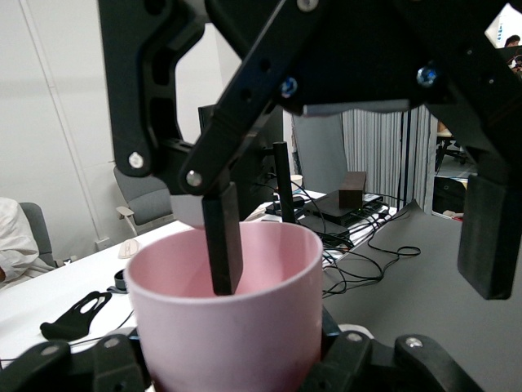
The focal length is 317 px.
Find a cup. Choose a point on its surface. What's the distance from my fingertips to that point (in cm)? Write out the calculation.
Where the fingertips would meet: pixel (243, 319), depth ≈ 16.4 cm
Cup: pixel (221, 327), depth ≈ 8.3 cm
Ahead = object depth - fingertip depth = 8.3 - 16.4 = -8.1 cm
Right of the fingertips ≈ -0.1 cm
Down from the fingertips ≈ -2.9 cm
Total distance = sqrt(ahead^2 + right^2 + down^2) = sqrt((-8.1)^2 + (-0.1)^2 + (-2.9)^2) = 8.6 cm
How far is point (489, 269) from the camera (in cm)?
11.5
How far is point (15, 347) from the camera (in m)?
0.708
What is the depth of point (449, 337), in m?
0.598
